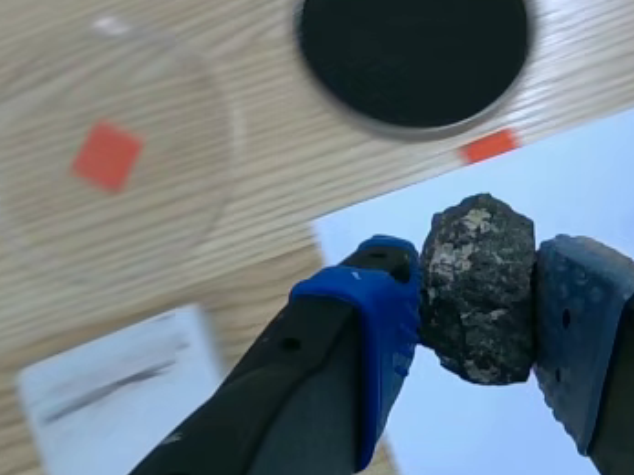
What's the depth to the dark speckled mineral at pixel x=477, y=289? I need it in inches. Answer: 4.9 inches from the camera.
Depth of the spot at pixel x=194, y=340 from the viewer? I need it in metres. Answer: 0.231 metres from the camera.
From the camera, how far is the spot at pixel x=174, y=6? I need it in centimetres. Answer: Somewhere near 26.9 centimetres.
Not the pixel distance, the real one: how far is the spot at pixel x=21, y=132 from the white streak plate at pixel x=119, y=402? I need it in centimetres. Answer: Around 10.4 centimetres.
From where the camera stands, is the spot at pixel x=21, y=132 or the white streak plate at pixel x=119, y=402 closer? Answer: The white streak plate at pixel x=119, y=402 sits closer.
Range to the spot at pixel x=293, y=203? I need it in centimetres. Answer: Approximately 25.0 centimetres.
